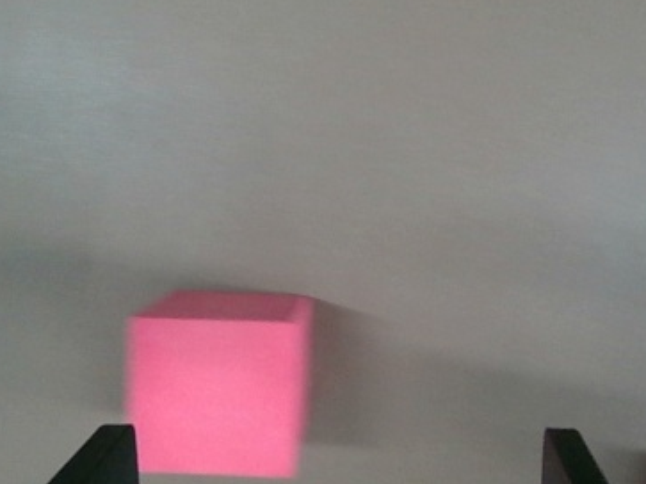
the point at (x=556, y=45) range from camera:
30 centimetres
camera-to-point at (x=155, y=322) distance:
27 centimetres
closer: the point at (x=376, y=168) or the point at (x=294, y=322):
the point at (x=294, y=322)
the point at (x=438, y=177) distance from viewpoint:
31 centimetres
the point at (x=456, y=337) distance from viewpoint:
32 centimetres
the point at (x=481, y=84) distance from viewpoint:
30 centimetres
